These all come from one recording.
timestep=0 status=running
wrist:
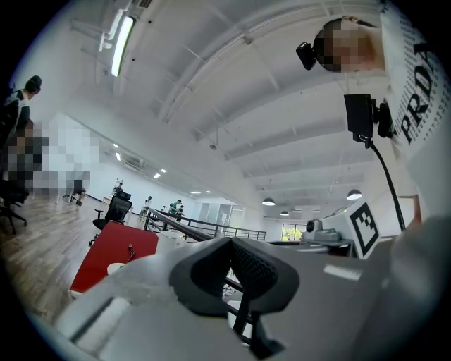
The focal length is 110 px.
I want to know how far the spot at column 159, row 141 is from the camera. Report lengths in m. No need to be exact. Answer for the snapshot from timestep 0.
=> around 2.4 m
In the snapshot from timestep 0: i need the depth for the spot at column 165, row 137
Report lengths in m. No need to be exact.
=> around 2.5 m
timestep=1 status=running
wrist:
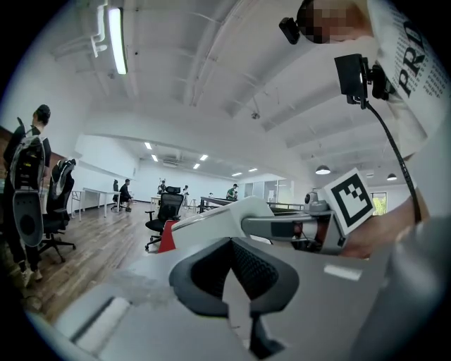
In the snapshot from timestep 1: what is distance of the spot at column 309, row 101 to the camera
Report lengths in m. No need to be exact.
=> around 1.9 m
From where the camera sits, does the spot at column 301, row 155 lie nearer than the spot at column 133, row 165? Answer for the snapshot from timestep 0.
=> yep
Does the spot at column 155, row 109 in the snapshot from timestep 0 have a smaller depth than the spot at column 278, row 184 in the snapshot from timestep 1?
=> yep
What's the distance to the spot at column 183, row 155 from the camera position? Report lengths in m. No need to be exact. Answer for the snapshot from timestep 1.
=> around 5.0 m
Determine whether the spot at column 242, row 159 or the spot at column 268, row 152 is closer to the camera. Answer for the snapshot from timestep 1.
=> the spot at column 242, row 159
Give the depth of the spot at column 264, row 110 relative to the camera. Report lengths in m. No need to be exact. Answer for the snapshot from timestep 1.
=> around 2.6 m
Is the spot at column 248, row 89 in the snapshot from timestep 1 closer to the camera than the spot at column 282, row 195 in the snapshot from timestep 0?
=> yep
